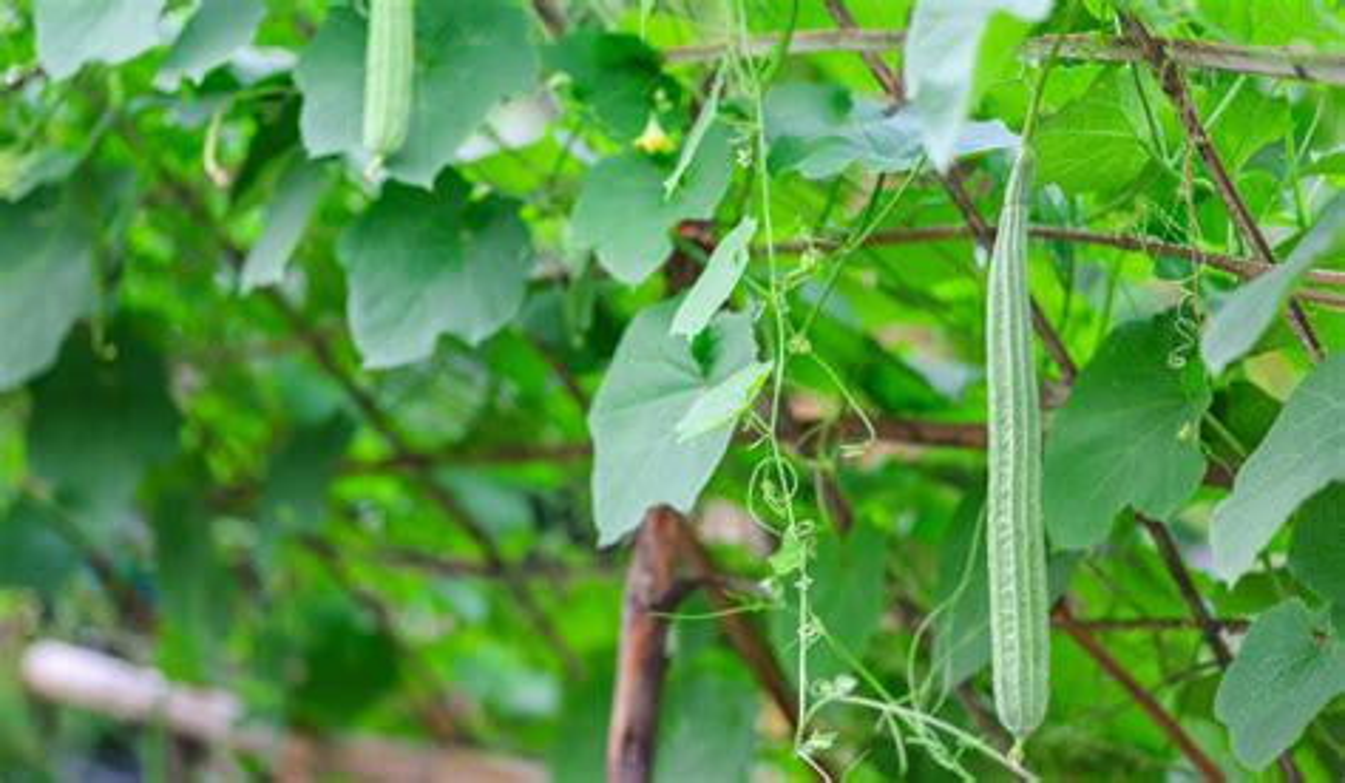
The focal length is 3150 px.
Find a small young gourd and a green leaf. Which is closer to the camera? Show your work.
Small young gourd: pixel (1014, 475), depth ≈ 164.4 cm
Green leaf: pixel (869, 140), depth ≈ 196.1 cm
Depths: 164.4 < 196.1
Answer: small young gourd
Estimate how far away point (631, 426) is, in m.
1.943
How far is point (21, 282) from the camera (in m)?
2.588
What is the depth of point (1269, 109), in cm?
191.2
